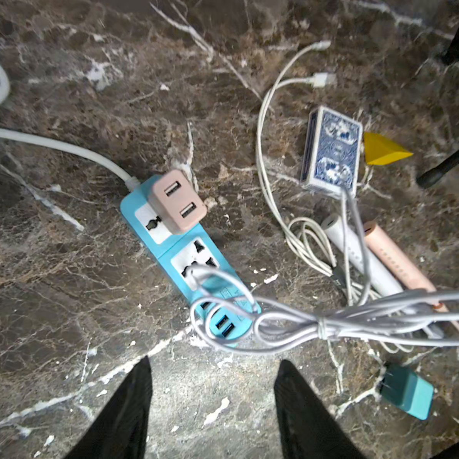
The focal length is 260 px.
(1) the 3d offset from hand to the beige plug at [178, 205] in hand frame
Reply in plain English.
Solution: To get to the beige plug at [178, 205]: 2.2 centimetres to the left, 1.6 centimetres up and 10.9 centimetres forward.
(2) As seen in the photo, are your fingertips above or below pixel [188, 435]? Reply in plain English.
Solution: The fingertips appear above pixel [188, 435] in the photo.
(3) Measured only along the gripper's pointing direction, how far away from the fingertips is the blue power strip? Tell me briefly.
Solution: About 13.1 centimetres, forward only.
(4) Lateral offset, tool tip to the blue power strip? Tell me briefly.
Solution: Maybe 3.6 centimetres to the left.
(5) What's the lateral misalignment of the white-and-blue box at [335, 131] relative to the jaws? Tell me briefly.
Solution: It comes to 15.0 centimetres to the right.
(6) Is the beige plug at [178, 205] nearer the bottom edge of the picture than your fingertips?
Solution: No.
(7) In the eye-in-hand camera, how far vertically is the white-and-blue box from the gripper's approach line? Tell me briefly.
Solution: Target offset 4.2 centimetres up.
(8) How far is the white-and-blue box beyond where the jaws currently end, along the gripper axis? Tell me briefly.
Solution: The white-and-blue box is 25.8 centimetres ahead.
